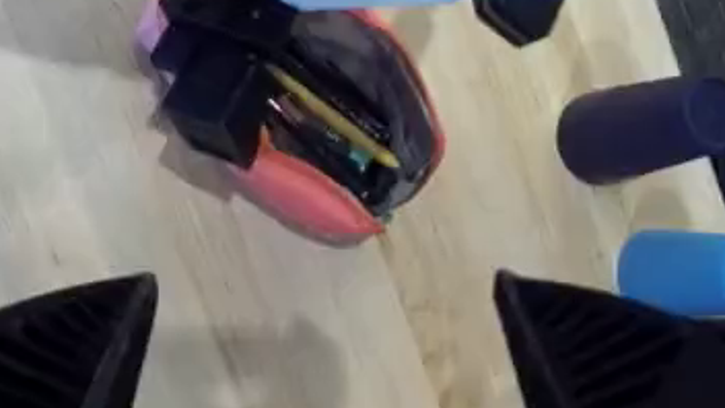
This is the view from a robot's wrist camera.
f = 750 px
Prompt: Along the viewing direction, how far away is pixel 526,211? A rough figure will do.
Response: Somewhere near 60 cm.

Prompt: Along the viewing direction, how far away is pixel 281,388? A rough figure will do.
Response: Somewhere near 52 cm.

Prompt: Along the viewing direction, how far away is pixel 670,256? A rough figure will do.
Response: Somewhere near 59 cm.

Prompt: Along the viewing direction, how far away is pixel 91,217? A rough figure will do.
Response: Somewhere near 48 cm.

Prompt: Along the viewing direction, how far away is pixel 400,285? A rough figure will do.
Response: Somewhere near 56 cm.

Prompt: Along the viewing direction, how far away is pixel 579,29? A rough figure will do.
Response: Somewhere near 63 cm.

